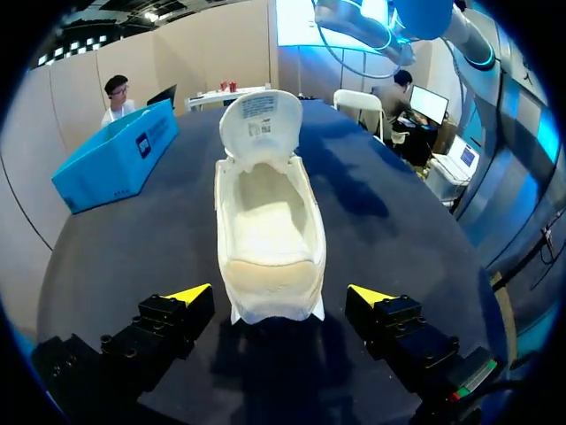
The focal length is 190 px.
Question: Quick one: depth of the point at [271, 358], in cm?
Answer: 14.3 centimetres

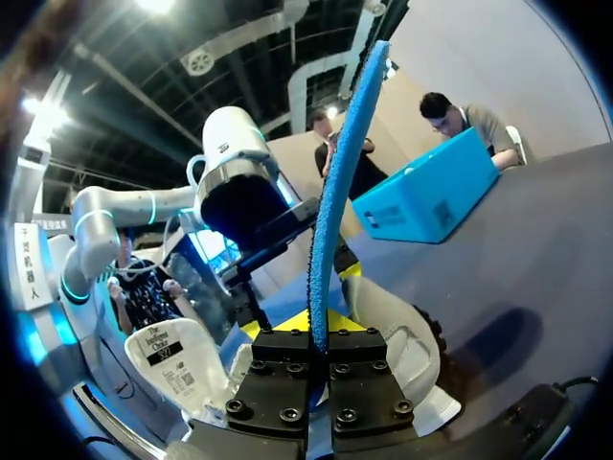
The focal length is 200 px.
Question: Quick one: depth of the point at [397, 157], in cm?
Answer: 221.6 centimetres

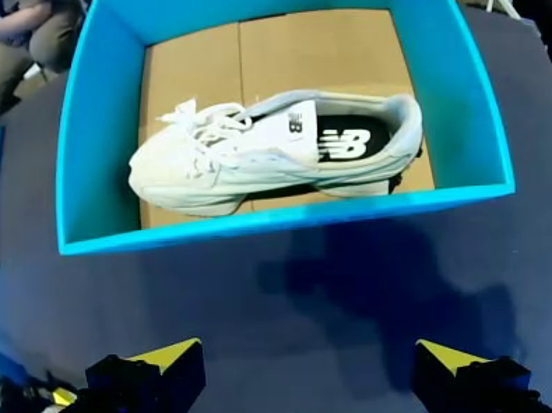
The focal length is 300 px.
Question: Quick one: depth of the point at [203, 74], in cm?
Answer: 35.1 centimetres

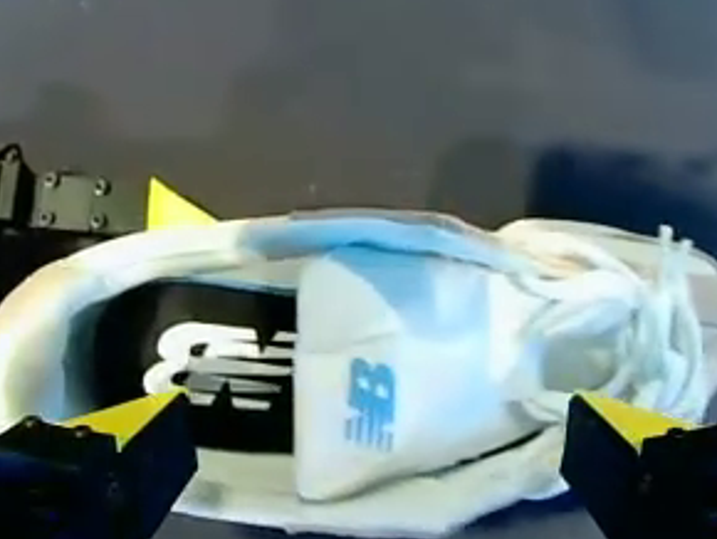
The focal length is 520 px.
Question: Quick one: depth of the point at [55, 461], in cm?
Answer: 7.0 centimetres

